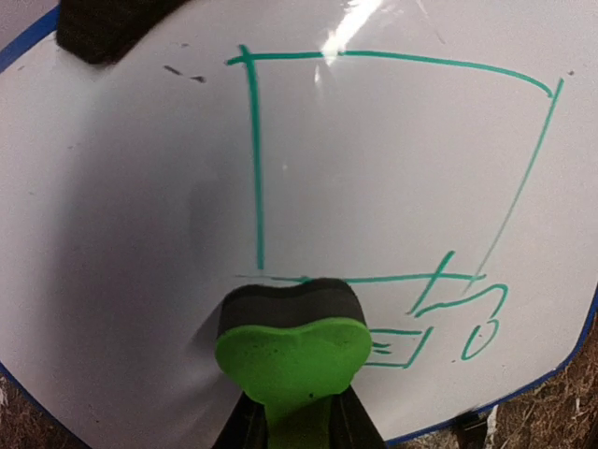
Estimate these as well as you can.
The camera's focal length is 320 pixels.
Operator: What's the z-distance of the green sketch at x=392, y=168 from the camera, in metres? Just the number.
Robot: 0.076
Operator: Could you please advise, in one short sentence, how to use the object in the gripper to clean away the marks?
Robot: Keep its dark, soft side flat against the board and wipe with light, even pressure.
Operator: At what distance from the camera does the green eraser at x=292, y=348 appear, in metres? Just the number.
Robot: 0.074
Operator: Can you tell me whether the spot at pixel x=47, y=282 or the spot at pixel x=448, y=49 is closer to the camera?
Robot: spot at pixel x=448, y=49
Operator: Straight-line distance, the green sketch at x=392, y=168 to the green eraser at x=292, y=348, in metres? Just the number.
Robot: 0.050
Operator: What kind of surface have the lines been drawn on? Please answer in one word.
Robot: Whiteboard
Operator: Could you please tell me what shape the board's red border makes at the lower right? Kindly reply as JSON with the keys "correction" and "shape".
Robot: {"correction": "The border is blue, not red.", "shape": "a rounded corner"}
